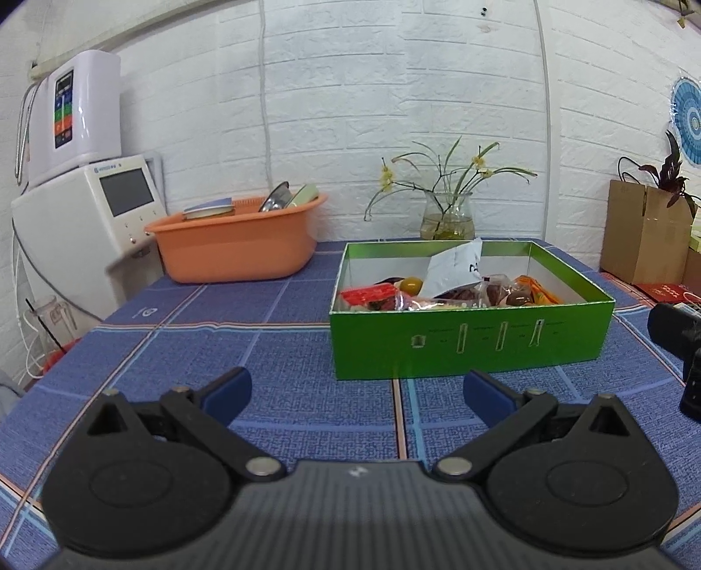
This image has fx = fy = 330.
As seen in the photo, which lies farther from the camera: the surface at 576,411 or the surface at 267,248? surface at 267,248
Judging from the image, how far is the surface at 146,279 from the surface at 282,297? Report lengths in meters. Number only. 0.452
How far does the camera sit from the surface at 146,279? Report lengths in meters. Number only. 0.664
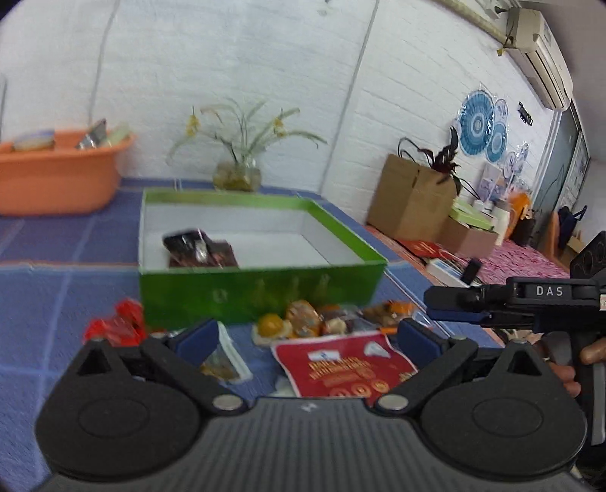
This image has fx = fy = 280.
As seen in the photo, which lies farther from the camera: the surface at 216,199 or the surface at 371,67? surface at 371,67
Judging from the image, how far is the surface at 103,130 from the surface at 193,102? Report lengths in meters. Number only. 0.256
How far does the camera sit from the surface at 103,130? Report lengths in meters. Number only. 0.347
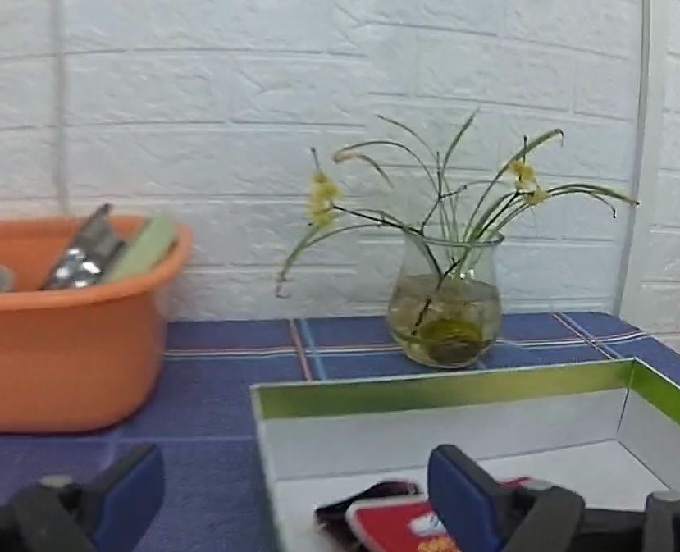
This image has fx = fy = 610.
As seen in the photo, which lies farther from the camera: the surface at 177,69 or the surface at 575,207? surface at 575,207
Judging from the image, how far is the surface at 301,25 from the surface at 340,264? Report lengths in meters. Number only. 0.254
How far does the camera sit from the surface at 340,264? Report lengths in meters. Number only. 0.654
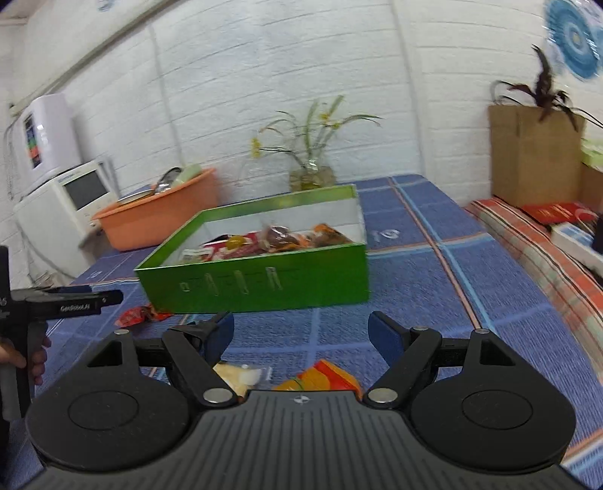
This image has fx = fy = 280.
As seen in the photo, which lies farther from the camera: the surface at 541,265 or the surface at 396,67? surface at 396,67
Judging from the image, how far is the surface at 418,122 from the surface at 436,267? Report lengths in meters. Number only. 0.483
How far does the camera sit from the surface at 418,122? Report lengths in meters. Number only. 0.622
